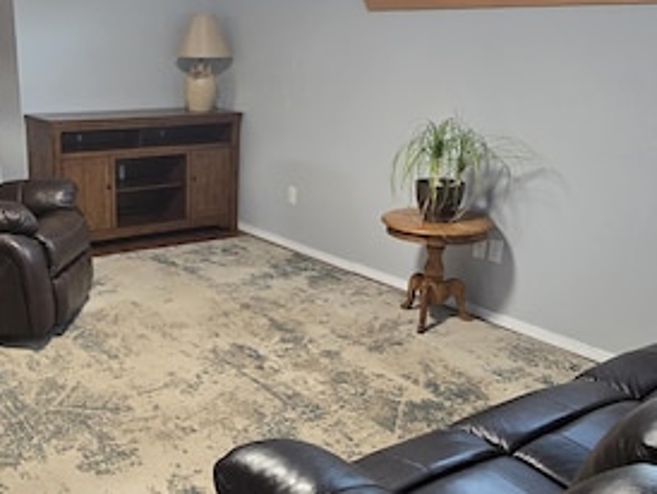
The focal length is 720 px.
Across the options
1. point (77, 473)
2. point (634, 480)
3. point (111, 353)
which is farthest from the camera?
point (111, 353)

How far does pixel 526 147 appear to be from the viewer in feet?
11.7

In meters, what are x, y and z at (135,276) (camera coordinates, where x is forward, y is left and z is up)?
(4.12, 1.15, -0.18)

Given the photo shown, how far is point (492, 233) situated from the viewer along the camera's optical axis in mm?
3766

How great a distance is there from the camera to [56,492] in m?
2.07

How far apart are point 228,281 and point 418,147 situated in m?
1.28

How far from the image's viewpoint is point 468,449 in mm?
1722

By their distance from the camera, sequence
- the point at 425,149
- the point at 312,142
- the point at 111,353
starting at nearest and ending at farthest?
the point at 111,353, the point at 425,149, the point at 312,142

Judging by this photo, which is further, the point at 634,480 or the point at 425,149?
the point at 425,149

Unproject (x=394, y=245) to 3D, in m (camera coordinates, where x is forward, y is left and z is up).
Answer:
(4.27, -0.35, 0.00)

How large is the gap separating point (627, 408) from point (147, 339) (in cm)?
202

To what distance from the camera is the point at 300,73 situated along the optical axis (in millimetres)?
4646

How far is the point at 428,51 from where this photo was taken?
3888 mm

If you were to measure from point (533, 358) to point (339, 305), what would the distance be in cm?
99

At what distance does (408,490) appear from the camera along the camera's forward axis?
1.54m

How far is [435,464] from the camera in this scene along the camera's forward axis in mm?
1634

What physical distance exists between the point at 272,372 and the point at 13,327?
1.18 m

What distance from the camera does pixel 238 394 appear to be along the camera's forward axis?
9.13 feet

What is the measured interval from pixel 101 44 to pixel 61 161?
1.00 m

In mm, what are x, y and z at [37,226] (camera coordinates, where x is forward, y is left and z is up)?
(3053, 1317, 93)

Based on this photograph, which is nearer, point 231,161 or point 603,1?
point 603,1

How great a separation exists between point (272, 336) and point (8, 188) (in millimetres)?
1694

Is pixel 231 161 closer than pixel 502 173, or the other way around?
pixel 502 173
